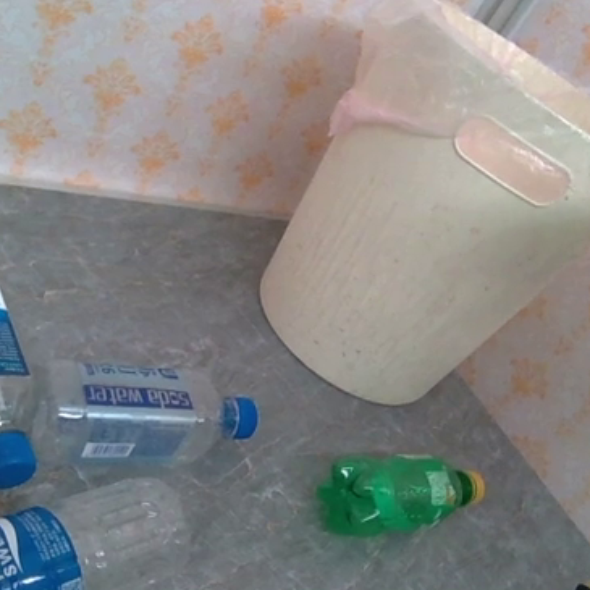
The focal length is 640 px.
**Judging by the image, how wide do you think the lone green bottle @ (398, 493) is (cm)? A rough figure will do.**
6 cm

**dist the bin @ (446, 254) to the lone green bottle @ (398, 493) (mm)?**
194 mm

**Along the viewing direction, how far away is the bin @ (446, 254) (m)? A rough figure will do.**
0.51 m

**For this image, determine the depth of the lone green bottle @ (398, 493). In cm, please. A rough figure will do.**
47 cm

